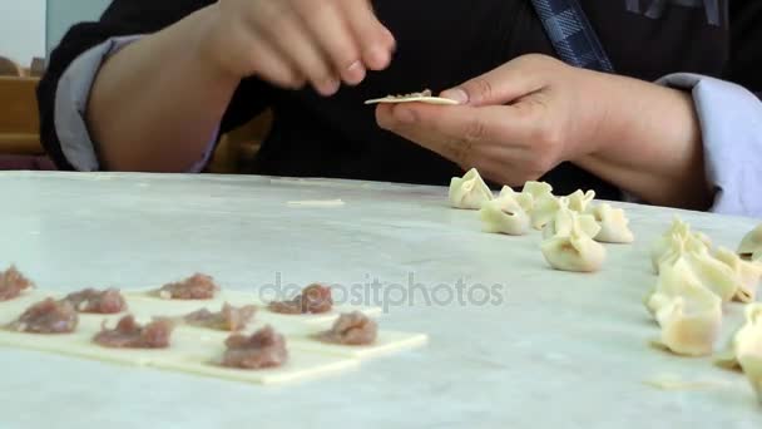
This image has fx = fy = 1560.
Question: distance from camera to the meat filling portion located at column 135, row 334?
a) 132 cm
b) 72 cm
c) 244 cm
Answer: b)

